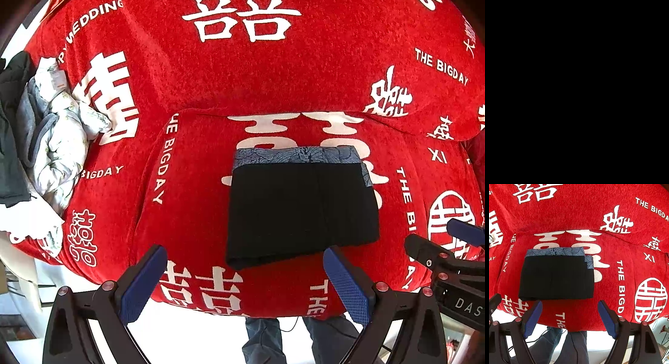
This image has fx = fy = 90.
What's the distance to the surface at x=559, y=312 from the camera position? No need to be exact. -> Seen from the camera, the surface at x=559, y=312 lies at a depth of 33 cm.
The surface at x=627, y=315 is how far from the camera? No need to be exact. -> Seen from the camera, the surface at x=627, y=315 lies at a depth of 35 cm.
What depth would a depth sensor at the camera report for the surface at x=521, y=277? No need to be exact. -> Measured from the camera, the surface at x=521, y=277 is 30 cm away.
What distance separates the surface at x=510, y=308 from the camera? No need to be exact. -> The distance from the camera to the surface at x=510, y=308 is 34 cm.
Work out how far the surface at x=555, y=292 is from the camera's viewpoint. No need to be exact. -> From where the picture was taken, the surface at x=555, y=292 is about 29 cm away.
